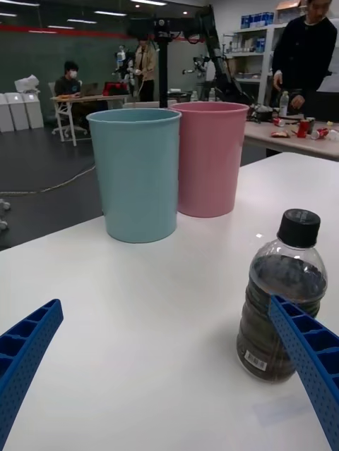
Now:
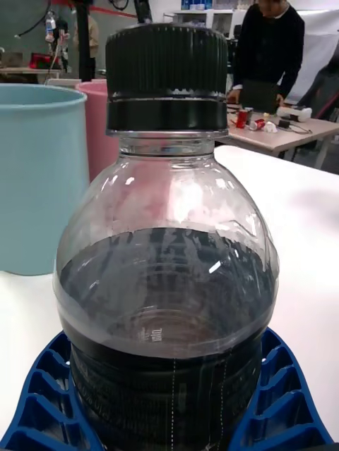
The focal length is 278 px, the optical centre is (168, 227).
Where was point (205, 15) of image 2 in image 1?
[265, 30]
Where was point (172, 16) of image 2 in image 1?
[232, 36]
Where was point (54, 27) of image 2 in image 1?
[123, 58]
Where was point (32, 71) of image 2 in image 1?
[105, 98]
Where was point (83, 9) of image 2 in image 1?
[165, 47]
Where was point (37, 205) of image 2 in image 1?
[148, 189]
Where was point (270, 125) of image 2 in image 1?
[333, 133]
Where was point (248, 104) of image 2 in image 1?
[310, 114]
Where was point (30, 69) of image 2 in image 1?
[103, 96]
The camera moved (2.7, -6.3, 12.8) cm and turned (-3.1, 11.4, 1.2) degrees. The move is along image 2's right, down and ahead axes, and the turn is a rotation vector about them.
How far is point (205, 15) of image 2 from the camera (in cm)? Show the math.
In image 1: (265, 30)
Lens distortion: small
Without the rotation = (265, 30) rotated by (3.1, -11.4, -1.2) degrees = (205, 15)
Disparity in x = 205 - 205 = 0 px, too small to triangulate
Depth by eye ~ 609.2 cm
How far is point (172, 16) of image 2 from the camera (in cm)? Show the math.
In image 1: (232, 36)
Lens distortion: small
Without the rotation = (232, 36) rotated by (3.1, -11.4, -1.2) degrees = (173, 17)
Disparity in x = 173 - 172 = 1 px, too small to triangulate
Depth by eye ~ 636.1 cm
